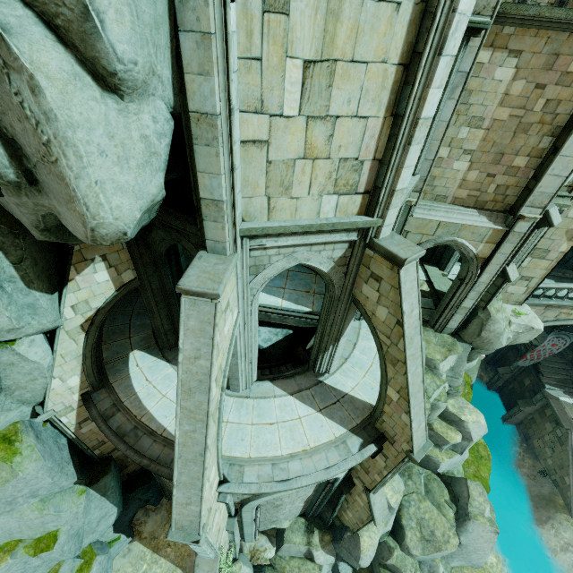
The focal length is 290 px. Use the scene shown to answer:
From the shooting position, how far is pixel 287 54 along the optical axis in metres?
4.63

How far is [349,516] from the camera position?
15.4m

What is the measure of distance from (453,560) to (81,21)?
2857 centimetres

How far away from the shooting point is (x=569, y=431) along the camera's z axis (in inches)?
843

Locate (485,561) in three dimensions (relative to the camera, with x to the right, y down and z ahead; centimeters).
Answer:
(1322, 1827, 1902)

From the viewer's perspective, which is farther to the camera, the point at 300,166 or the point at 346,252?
the point at 346,252

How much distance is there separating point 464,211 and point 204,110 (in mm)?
9755

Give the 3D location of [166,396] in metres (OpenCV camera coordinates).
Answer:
(-4.42, 4.05, 10.59)

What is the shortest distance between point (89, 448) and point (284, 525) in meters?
12.4

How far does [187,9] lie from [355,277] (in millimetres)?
6578

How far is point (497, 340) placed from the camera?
43.3ft

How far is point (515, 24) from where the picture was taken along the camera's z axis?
288 inches

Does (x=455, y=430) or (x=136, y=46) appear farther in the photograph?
(x=455, y=430)

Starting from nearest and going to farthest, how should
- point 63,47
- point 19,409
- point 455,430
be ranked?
point 63,47 < point 19,409 < point 455,430

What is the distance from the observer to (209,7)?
3689mm

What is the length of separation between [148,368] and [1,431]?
455 cm

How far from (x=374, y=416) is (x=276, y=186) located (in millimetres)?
8631

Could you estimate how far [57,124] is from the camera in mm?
3498

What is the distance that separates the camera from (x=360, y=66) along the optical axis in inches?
197

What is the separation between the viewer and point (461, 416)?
59.2ft

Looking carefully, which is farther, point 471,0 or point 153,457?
point 153,457

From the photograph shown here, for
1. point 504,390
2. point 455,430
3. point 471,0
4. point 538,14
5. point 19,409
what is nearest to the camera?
point 471,0

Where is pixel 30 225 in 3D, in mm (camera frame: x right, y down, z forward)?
(-5099, -1223, 5715)
